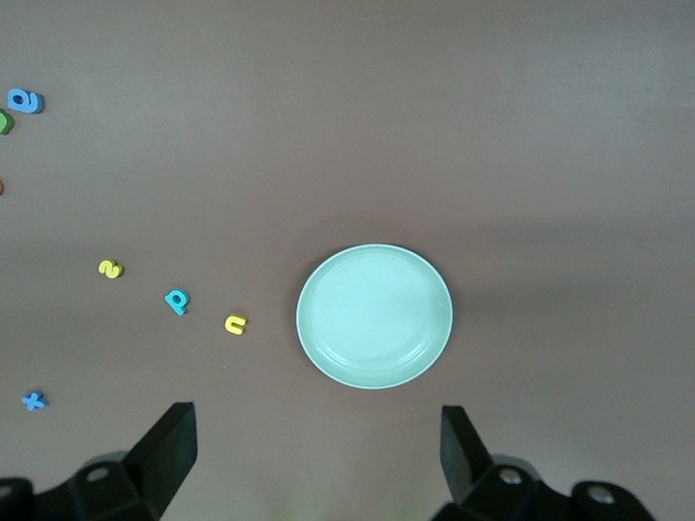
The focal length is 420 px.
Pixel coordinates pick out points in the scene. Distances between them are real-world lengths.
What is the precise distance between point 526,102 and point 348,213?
24.7cm

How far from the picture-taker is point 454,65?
0.480 metres

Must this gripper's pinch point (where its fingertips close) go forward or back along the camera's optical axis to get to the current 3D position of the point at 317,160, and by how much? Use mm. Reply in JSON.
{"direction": "forward", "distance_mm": 341}

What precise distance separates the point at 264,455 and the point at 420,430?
232mm

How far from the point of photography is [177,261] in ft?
1.759

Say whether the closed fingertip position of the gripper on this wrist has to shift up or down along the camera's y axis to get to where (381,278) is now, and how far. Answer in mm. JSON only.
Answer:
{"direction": "up", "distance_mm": 39}

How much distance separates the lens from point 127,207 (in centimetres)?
51.7

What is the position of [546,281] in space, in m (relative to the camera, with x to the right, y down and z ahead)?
(0.258, 0.026, 0.549)

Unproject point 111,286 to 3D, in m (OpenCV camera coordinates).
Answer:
(-0.311, 0.031, 0.544)

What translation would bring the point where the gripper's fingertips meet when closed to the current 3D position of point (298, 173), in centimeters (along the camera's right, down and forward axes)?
(-5.2, -16.8, 34.5)

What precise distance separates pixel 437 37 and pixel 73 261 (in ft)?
1.715

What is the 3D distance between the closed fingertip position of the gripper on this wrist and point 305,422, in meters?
0.473

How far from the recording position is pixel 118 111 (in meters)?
0.487

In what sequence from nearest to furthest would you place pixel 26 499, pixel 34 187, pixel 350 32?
pixel 26 499 < pixel 350 32 < pixel 34 187

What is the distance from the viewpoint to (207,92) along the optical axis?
483 millimetres

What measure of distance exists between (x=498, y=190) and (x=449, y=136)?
9.2 centimetres

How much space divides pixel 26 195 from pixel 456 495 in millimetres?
598

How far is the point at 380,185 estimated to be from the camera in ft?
1.685

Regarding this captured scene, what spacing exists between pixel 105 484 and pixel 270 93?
0.459m

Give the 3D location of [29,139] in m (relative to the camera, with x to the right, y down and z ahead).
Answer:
(-0.381, -0.146, 0.495)

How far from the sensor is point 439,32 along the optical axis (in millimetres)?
470

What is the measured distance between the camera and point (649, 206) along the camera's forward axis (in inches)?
20.66

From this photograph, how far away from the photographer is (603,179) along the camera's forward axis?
1.690 ft

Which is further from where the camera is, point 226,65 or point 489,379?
point 489,379

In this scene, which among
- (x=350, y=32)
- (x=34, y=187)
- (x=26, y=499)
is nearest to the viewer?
(x=26, y=499)

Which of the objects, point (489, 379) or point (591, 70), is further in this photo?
point (489, 379)

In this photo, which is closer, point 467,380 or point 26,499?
point 26,499
